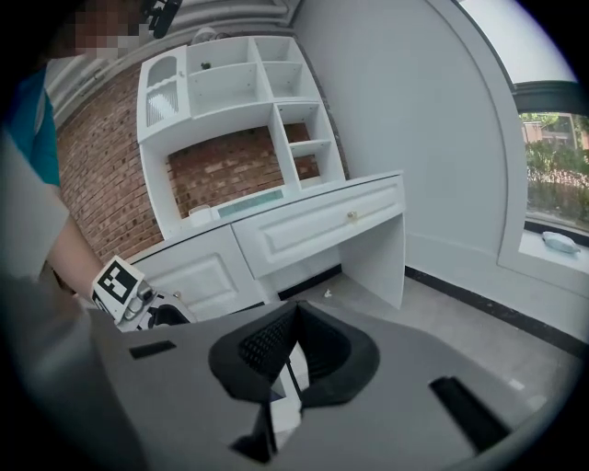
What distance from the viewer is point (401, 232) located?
23.43 inches

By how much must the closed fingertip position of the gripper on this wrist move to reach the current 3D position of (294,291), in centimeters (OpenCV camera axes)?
(1.1, 44.0, 102.5)

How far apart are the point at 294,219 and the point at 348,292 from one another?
1.004 m

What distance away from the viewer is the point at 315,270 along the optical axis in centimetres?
113.5

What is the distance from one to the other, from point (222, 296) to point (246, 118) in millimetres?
803

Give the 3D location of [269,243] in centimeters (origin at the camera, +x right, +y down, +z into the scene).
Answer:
(-6.1, 2.4, 32.9)

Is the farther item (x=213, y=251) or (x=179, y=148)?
(x=179, y=148)

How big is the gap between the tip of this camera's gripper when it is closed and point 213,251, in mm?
259

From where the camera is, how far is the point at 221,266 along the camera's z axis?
30.2 centimetres

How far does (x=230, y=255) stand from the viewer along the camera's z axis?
305 mm

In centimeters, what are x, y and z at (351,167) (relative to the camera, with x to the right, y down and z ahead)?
(51.1, -59.4, 113.1)

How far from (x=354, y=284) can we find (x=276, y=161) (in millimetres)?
1187

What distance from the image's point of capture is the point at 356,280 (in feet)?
3.620

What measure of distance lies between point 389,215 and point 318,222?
30.7 cm

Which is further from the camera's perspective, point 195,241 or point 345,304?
point 345,304

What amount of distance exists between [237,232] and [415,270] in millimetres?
1240

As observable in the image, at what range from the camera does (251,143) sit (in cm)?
86.5

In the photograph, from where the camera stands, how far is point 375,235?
76.4 centimetres

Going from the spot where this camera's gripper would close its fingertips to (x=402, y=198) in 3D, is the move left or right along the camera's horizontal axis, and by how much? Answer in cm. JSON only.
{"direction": "right", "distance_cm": 45.4}

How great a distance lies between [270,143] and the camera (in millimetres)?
902

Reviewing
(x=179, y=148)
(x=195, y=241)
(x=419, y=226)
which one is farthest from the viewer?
(x=419, y=226)

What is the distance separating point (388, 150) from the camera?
76.6 cm

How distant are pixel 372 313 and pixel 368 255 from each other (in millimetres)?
438

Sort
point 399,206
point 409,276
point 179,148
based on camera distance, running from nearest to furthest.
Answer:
point 399,206 < point 179,148 < point 409,276

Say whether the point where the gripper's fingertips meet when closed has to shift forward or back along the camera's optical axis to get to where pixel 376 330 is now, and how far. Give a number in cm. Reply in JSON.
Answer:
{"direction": "back", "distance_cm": 4.6}

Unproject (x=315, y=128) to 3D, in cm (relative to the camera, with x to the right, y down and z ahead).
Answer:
(14.1, -71.6, 80.3)

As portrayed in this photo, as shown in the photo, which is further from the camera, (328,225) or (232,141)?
(232,141)
